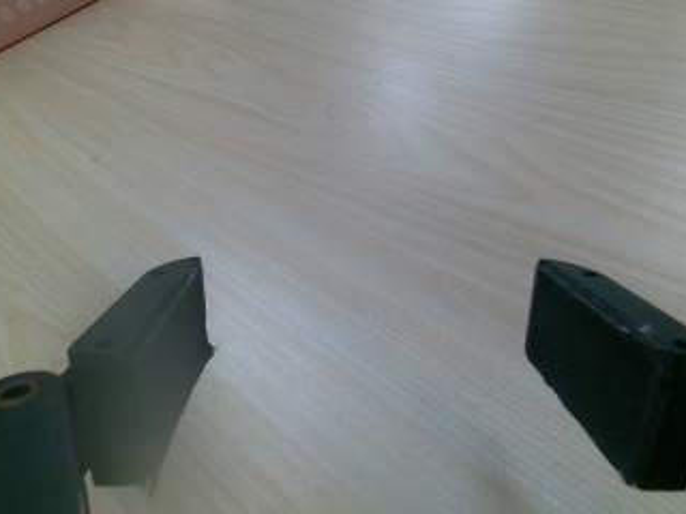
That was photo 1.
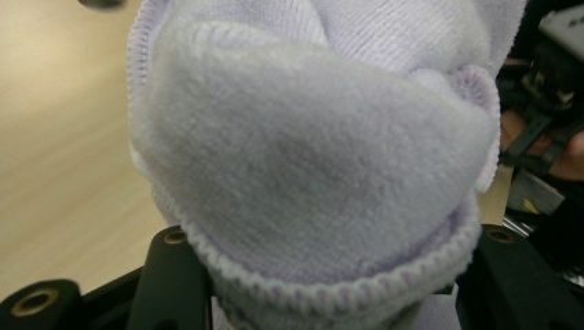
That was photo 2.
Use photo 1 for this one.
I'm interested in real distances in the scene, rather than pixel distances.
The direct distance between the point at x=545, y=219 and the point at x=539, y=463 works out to 9 cm.
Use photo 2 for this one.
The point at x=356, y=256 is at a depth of 6 cm.
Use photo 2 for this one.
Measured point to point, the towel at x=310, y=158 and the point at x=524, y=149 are 26 cm apart.
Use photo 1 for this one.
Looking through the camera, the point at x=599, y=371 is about 8 cm away.
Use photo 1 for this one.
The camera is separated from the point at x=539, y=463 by 13 cm.
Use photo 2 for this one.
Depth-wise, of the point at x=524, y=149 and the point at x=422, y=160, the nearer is the point at x=422, y=160.
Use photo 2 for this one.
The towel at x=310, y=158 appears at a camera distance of 6 cm.
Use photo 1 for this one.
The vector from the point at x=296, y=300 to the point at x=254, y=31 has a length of 23 cm.
